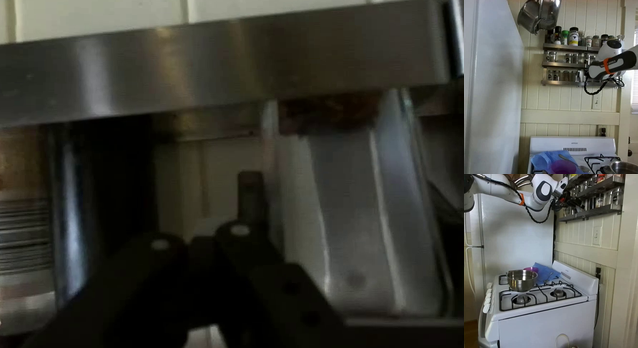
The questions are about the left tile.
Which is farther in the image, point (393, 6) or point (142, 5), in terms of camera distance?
point (142, 5)

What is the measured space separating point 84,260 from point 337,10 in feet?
0.378

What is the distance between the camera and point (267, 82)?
150 millimetres

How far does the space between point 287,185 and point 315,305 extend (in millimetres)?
64

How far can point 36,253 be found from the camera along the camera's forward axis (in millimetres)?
202

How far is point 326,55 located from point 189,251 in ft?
0.225

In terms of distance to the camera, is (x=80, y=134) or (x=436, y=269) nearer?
(x=436, y=269)

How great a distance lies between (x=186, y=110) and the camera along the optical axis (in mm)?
155

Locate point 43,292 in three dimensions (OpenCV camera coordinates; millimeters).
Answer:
(-71, 45, 202)

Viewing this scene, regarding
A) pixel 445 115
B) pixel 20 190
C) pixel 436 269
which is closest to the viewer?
pixel 436 269

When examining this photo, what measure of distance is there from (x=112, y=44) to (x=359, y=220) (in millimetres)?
88

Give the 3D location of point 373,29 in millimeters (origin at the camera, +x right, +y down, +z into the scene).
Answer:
(40, -41, 147)

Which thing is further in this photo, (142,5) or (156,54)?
(142,5)

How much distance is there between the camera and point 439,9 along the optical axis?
5.79 inches

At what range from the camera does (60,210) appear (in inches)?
7.22

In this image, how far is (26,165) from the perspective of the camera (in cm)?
20.0

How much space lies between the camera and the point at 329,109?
15.8 cm

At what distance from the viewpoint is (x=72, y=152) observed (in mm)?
180

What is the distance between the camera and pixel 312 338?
8.3cm

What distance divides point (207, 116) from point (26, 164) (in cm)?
7.9

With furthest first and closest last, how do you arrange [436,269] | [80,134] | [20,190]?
1. [20,190]
2. [80,134]
3. [436,269]

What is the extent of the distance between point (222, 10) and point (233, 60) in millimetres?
95

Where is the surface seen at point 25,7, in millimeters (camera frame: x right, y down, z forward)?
(-97, -78, 242)
